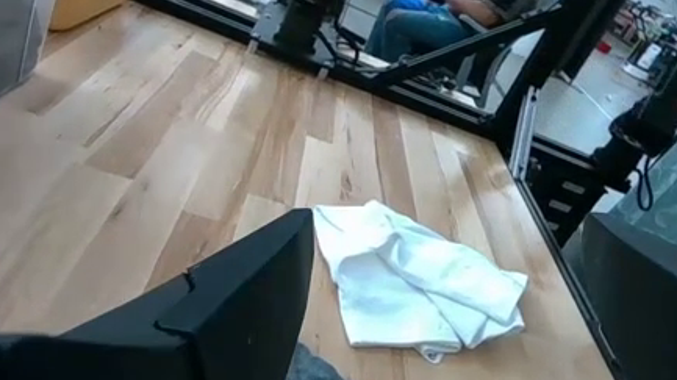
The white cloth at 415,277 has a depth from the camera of 42.4cm.
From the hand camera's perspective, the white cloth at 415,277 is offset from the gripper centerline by 18.6cm down.
